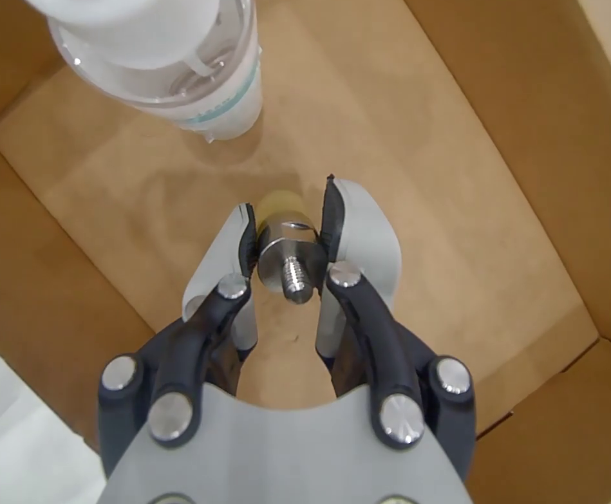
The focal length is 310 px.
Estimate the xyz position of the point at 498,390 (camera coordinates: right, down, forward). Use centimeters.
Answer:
(11.7, 8.4, 19.7)

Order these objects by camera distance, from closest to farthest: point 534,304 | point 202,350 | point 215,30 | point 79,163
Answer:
point 215,30
point 202,350
point 79,163
point 534,304

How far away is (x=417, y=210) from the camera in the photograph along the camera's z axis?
0.527 feet

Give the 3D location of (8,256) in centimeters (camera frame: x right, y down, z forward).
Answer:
(-11.7, 0.3, 11.6)

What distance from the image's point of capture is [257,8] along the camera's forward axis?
12.6 cm

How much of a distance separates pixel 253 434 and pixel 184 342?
0.027m

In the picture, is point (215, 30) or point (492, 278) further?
point (492, 278)

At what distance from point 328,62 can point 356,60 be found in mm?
14

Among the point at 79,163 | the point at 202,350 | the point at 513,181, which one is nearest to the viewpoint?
the point at 202,350

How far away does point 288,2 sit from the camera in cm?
12.7

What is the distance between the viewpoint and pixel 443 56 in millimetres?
136

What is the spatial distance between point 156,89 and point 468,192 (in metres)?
0.156

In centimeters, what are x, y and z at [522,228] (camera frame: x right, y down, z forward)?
(12.0, -1.2, 16.9)

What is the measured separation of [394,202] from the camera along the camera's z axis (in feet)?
0.520

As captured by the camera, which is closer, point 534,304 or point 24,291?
point 24,291

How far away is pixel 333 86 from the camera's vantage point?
140mm

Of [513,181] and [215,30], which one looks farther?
[513,181]

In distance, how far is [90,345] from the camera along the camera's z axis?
0.130 m

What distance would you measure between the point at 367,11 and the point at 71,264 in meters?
0.186

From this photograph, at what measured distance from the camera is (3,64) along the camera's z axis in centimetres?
10.8

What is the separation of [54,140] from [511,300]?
0.842ft

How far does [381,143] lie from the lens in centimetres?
14.9

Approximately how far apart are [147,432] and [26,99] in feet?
0.537
